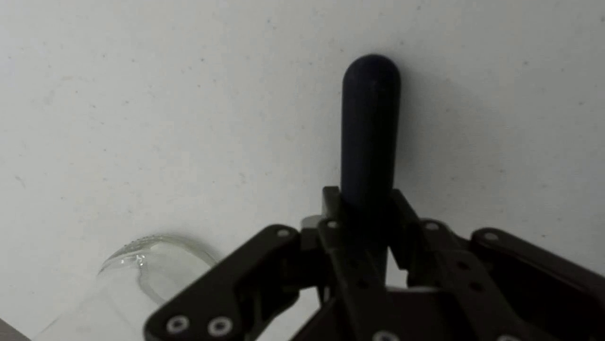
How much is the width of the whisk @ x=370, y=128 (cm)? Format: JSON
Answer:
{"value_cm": 2.3}
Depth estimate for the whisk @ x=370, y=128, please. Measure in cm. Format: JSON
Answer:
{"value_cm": 13.9}
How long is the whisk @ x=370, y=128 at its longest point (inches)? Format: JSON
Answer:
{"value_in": 2.6}
